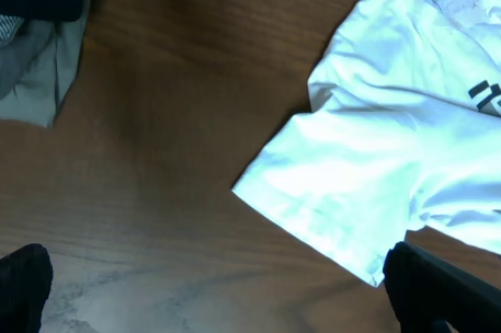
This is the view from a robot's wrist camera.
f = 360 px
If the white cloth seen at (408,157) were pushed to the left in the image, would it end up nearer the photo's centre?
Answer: Yes.
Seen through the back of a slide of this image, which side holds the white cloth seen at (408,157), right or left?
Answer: Left.
